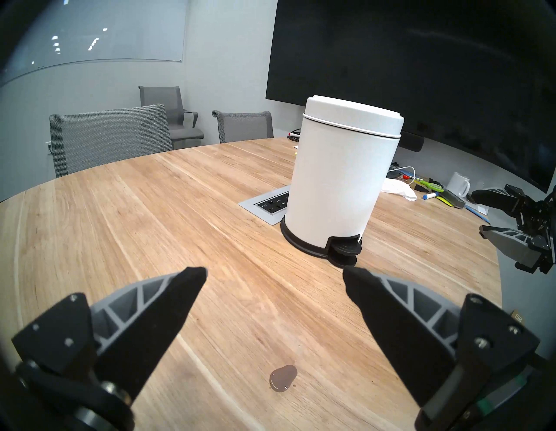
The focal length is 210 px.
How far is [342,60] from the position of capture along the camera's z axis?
1010 millimetres

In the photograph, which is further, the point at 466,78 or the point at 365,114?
the point at 466,78

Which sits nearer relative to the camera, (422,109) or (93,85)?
(422,109)

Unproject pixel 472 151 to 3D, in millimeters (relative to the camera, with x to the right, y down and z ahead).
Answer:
(845, -270, 767)

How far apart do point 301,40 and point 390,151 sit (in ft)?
3.973

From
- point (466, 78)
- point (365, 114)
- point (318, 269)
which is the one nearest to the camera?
point (365, 114)

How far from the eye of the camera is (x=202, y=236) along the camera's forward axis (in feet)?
1.322

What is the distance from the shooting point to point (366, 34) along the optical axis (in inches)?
34.78

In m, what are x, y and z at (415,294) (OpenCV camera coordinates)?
(0.053, 0.031, 0.075)

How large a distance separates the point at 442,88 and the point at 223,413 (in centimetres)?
122.4

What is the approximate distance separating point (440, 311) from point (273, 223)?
1.374 ft

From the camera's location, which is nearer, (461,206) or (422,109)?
(461,206)

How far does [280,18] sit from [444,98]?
41.53 inches

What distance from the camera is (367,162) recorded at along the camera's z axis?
0.308 meters

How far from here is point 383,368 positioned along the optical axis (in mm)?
233

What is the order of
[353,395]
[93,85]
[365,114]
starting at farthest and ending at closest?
[93,85] > [365,114] > [353,395]

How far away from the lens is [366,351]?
9.96 inches

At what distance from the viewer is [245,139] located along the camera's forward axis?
3.940ft

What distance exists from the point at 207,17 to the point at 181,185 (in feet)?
7.008

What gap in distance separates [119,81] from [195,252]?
7.814 ft

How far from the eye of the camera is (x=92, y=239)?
0.346 metres

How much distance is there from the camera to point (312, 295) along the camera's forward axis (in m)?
0.322

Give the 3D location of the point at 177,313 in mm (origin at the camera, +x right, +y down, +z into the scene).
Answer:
(-40, 40, 81)
